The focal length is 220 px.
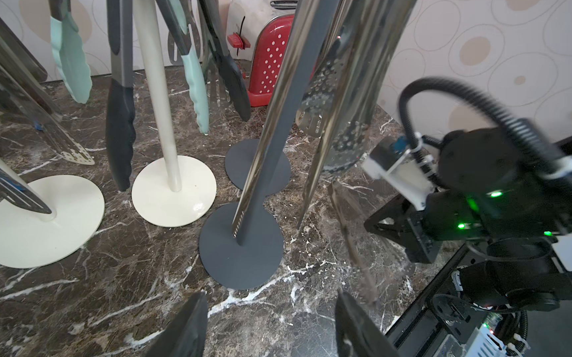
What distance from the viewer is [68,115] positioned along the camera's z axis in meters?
0.407

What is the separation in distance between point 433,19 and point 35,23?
90.2 centimetres

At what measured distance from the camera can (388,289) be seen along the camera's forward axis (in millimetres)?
399

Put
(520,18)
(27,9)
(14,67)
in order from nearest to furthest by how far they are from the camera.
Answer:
1. (14,67)
2. (27,9)
3. (520,18)

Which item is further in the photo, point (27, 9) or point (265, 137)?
point (27, 9)

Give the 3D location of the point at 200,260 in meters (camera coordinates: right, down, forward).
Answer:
(-0.134, 0.119, 0.338)

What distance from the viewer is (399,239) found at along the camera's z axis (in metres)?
0.330

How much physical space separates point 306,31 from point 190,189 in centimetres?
33.9

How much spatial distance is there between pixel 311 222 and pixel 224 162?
0.677 feet

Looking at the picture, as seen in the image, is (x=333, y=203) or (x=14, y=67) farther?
(x=333, y=203)

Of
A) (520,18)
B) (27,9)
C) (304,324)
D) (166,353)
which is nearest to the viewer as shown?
(166,353)

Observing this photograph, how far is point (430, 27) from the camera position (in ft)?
2.029

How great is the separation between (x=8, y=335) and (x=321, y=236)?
433 mm

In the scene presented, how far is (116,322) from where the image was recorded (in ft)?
0.885

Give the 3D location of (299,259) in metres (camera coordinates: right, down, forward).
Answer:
(0.021, 0.129, 0.383)

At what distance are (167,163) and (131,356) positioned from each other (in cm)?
23.4

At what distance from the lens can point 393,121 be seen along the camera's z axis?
69.4 centimetres

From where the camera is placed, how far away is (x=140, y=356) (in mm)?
260

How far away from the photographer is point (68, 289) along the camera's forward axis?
272 mm

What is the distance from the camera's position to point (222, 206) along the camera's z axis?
1.298 ft

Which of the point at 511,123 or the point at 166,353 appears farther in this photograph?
the point at 511,123

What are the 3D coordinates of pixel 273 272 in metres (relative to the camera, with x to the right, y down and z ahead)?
(-0.022, 0.142, 0.357)

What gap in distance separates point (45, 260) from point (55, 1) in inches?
11.87
